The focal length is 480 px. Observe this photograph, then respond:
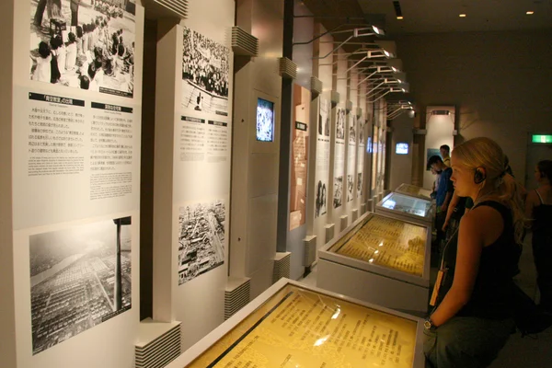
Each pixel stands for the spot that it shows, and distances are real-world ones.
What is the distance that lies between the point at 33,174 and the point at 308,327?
4.80ft

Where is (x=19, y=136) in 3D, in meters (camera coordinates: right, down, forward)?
(-1.11, -0.21, 2.07)

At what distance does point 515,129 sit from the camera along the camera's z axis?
18016mm

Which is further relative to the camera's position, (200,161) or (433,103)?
(433,103)

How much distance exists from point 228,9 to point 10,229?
111 inches

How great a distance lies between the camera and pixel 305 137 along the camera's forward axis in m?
6.76

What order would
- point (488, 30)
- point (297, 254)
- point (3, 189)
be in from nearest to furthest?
1. point (3, 189)
2. point (297, 254)
3. point (488, 30)

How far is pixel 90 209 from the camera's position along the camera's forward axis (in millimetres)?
2545

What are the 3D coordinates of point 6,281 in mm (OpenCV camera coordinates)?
(-1173, 427, 2074)

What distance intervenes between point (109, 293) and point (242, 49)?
8.10 ft

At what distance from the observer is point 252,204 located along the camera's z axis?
4.85 meters

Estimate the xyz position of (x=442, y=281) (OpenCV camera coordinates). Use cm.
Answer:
(76, 45, 217)

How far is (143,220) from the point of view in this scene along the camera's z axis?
382cm

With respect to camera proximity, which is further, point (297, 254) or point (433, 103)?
point (433, 103)

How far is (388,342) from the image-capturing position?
7.38ft

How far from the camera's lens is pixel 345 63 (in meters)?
9.27

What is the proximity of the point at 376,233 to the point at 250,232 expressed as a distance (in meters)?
1.34

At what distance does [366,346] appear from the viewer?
2.18 metres

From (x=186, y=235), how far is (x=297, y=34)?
12.3 feet

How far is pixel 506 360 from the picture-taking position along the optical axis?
4.39 metres

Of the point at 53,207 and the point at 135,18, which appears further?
the point at 135,18

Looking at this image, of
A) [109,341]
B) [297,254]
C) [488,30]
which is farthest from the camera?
[488,30]

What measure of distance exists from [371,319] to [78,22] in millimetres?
2131
